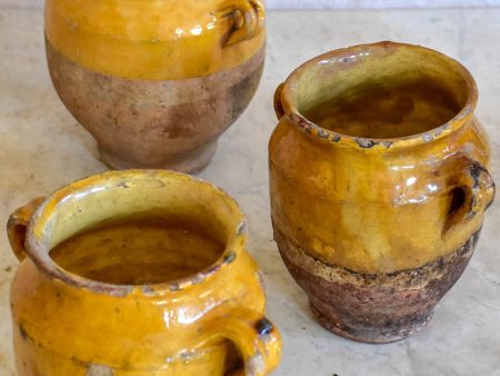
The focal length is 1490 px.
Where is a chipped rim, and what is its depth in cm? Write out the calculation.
Position in the image: (117, 289)
Opposite edges: (26, 236), (246, 238)
Apparent span = √((246 − 26)² + (238 − 236)²) = 220 px
Physical span ≈ 17.3 cm
Depth = focal length × physical span / apparent span = 1490 × 17.3 / 220 = 117.2 cm
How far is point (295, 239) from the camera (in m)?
1.407
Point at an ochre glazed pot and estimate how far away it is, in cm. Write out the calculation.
Position in the image: (378, 185)
Opposite edges: (371, 340), (385, 42)
Apparent span = √((385 − 371)² + (340 − 42)²) = 298 px
Physical span ≈ 27.6 cm
Depth = focal length × physical span / apparent span = 1490 × 27.6 / 298 = 138.0 cm
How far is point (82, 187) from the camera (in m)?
1.239
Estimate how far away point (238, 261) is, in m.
1.194
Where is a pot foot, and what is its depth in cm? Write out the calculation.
Position in the image: (371, 330)
Opposite edges: (321, 325), (422, 328)
Apparent span = √((422 − 321)² + (328 − 325)²) = 101 px
Physical span ≈ 9.9 cm
Depth = focal length × physical span / apparent span = 1490 × 9.9 / 101 = 146.0 cm
